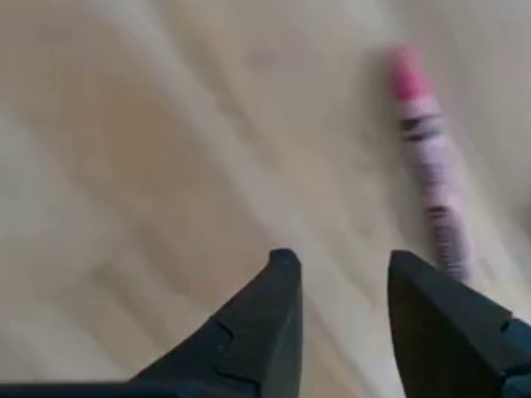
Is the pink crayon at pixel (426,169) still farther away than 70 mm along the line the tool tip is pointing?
nope
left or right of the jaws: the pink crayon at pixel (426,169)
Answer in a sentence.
The side of the gripper that the pink crayon at pixel (426,169) is on is the right.
